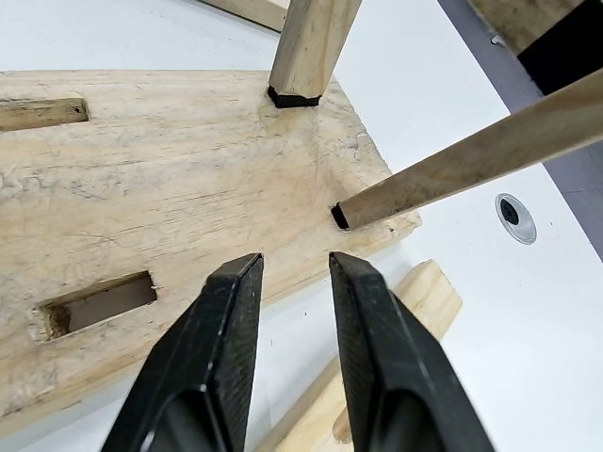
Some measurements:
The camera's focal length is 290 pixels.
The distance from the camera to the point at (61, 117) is 13.3 centimetres.
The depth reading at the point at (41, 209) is 10.9 centimetres.
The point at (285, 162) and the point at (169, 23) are 14.9 centimetres apart.
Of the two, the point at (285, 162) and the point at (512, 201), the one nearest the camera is the point at (285, 162).
